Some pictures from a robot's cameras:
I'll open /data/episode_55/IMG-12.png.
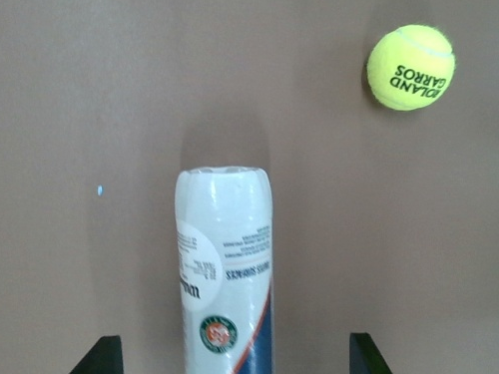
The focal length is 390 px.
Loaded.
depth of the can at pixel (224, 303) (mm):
275
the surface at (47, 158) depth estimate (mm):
307
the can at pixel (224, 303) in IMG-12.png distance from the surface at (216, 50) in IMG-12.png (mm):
201
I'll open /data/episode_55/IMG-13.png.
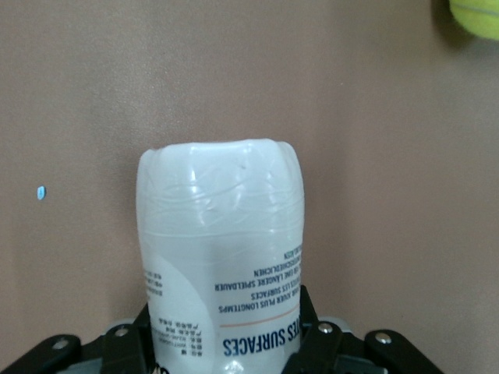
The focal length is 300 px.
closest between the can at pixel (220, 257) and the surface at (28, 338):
can at pixel (220, 257)
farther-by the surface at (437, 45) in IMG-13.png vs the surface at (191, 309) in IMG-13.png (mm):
78
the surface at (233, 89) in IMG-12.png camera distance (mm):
328
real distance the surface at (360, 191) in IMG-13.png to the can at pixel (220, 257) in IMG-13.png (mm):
115
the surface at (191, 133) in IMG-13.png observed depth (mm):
167
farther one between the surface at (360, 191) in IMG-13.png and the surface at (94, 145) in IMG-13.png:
surface at (360, 191) in IMG-13.png
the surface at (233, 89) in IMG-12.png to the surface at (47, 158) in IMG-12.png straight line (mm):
158
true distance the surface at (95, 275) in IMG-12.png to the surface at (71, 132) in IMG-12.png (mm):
118
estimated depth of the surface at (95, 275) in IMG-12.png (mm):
326
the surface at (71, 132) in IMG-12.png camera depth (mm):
308
